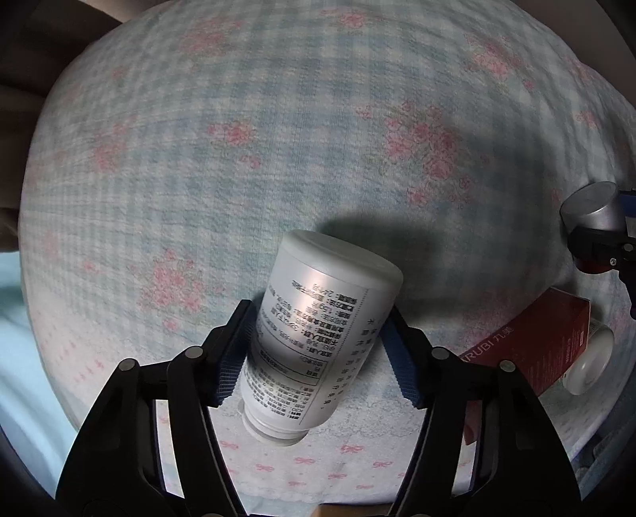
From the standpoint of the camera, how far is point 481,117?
0.325 feet

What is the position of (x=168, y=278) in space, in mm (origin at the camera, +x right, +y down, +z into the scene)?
(-89, 21, 125)

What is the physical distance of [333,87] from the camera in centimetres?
10.5

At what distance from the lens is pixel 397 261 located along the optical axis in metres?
0.113

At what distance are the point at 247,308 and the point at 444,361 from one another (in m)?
0.086

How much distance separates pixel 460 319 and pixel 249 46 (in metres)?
0.200

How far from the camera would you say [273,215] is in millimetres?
115

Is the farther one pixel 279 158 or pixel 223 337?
pixel 279 158

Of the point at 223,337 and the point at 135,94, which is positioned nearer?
the point at 223,337

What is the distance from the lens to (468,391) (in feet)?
0.180

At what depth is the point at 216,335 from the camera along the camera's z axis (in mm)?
86

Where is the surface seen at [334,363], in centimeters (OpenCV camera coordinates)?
(0.5, 4.0, 7.6)

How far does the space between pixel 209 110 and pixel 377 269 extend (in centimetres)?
12.0

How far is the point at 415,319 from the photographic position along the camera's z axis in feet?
0.380

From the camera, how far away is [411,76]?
0.101m

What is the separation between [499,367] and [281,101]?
15.0 centimetres

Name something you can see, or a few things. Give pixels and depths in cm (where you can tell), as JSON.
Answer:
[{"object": "white pill bottle", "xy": [318, 330], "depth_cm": 7.3}, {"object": "red box", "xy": [545, 350]}]
